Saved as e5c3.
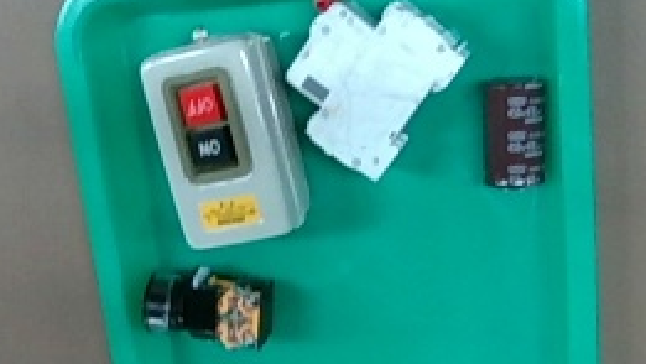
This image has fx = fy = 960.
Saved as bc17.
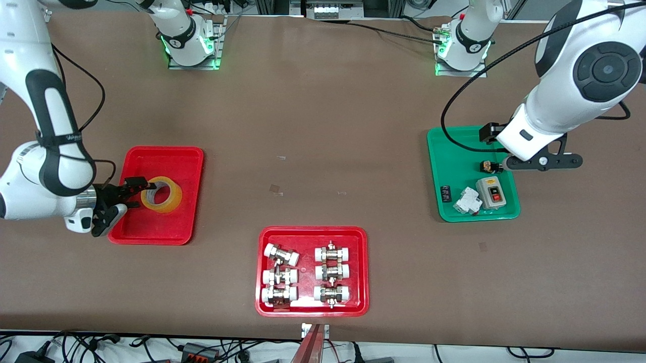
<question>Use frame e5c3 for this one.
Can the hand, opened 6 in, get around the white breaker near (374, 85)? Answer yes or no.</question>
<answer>Yes.</answer>
